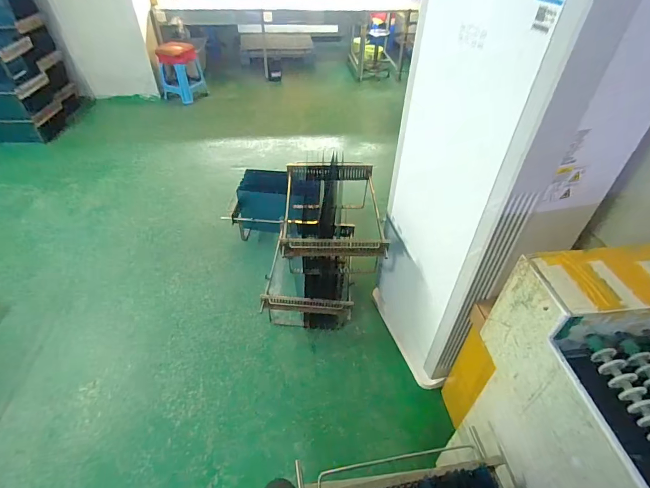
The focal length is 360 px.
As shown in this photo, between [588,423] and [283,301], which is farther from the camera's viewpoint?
[283,301]

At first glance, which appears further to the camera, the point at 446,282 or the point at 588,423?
the point at 446,282

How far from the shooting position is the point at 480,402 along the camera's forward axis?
880 millimetres

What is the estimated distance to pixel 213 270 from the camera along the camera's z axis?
2038 mm

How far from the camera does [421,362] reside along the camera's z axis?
1.55m

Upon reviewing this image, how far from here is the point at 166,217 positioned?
94.57 inches

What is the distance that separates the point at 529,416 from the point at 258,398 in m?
1.13

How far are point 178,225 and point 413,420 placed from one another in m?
1.77

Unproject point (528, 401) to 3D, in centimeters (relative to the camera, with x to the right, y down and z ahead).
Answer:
(38.4, 29.7, 68.1)

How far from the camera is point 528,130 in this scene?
0.81m

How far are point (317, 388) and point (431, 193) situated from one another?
0.95 m

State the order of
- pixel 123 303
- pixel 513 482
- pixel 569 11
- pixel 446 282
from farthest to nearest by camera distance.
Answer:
pixel 123 303
pixel 446 282
pixel 513 482
pixel 569 11

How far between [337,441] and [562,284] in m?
1.14

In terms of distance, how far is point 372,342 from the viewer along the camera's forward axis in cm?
174.5

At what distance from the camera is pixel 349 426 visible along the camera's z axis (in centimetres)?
147.1

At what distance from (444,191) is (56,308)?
193.6 cm

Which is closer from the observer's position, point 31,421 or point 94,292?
point 31,421

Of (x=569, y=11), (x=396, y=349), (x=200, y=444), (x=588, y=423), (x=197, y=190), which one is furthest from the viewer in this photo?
(x=197, y=190)

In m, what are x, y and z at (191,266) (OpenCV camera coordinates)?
(-0.761, 0.130, 2.060)

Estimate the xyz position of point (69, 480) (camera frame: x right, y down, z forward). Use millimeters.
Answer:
(-932, 860, 1315)

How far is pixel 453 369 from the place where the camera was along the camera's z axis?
54.14 inches

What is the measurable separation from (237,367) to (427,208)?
3.558 feet

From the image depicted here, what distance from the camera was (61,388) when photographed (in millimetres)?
1551
